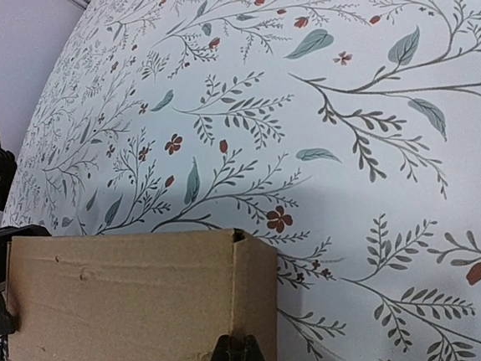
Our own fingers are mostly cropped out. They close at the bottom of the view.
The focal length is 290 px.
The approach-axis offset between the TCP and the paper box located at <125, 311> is 1.9 cm.
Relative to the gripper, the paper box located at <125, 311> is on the left.
